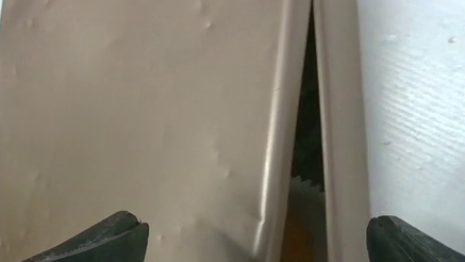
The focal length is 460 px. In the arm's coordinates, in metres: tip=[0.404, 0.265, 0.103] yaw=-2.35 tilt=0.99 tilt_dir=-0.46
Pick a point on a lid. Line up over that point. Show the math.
Lid: at (155, 12)
Where the gripper would land: (268, 221)
Offset right in the picture ≈ -0.055 m
Offset up in the picture ≈ 0.084 m
Picture right, in the arm's axes = (cos(yaw), sin(yaw)) = (cos(-2.35), sin(-2.35)) = (-0.703, -0.711)
Picture up, in the arm's axes = (-sin(yaw), cos(yaw)) = (0.711, -0.703)
Move = offset right × picture right + offset up × picture up = -0.055 × (-0.703, -0.711) + 0.084 × (0.711, -0.703) = (0.098, -0.020) m
Goal = tip + move = (0.404, 0.265) + (0.098, -0.020) = (0.502, 0.245) m
Distance to move = √(0.098² + (-0.020)²) = 0.100 m
Lined up to begin with (within 0.02 m)? 0.100 ≥ 0.02, so no
